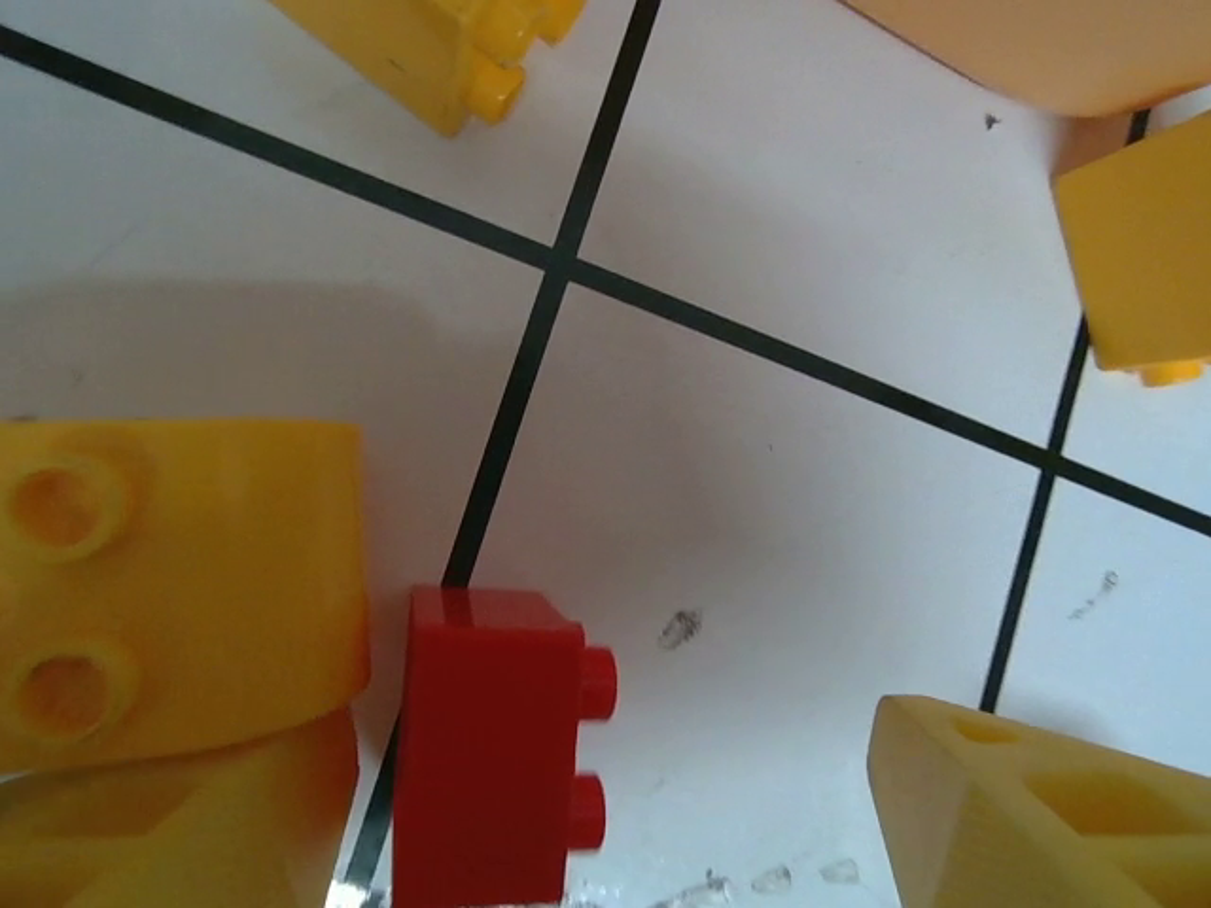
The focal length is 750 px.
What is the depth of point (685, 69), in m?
0.12
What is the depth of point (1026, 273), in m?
0.14
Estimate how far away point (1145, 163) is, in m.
0.12
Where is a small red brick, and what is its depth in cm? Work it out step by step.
Position in the image: (496, 748)
Edges: (399, 743), (576, 759)
Span in the image = √((576 − 399)² + (759 − 743)²) = 178 px
Actual span ≈ 2.0 cm
Depth = focal length × actual span / span in the image = 750 × 2.0 / 178 = 8.4 cm
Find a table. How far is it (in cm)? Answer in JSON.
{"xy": [814, 530], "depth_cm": 12.8}
